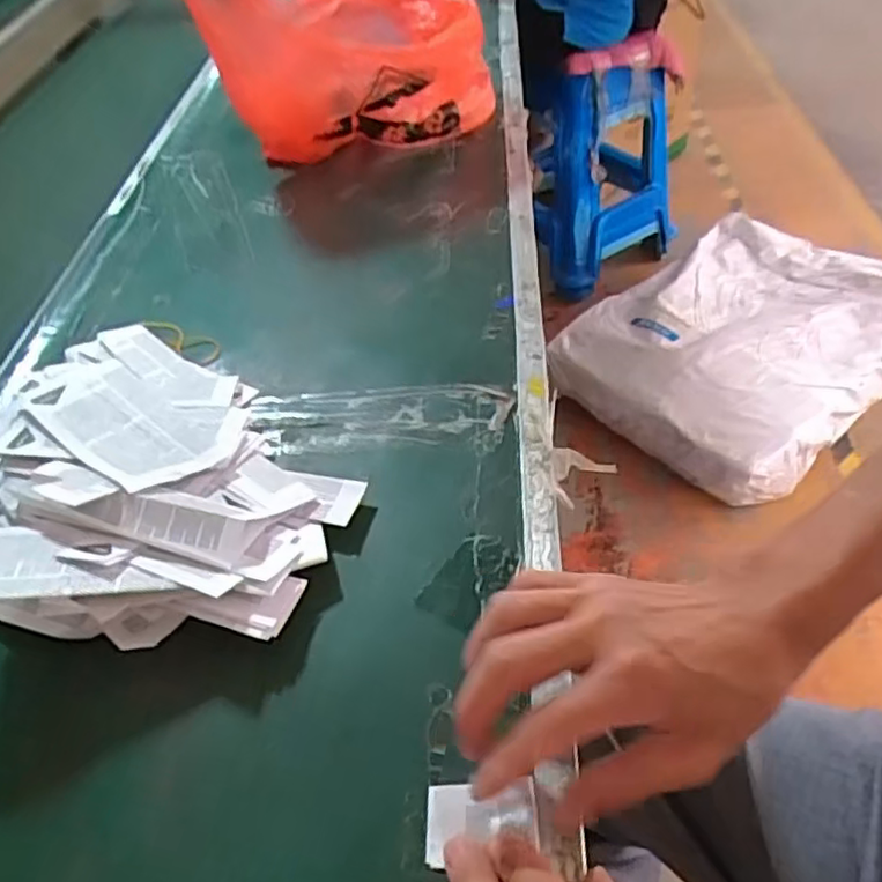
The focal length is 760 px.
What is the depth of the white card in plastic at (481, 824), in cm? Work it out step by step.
Endpoints: (425, 824), (537, 824)
True size ~ 5.0 cm
Size in pixels = 537 - 425 = 112 px
Distance = focal length * true size / size in pixels = 760 * 5.0 / 112 = 33.9 cm
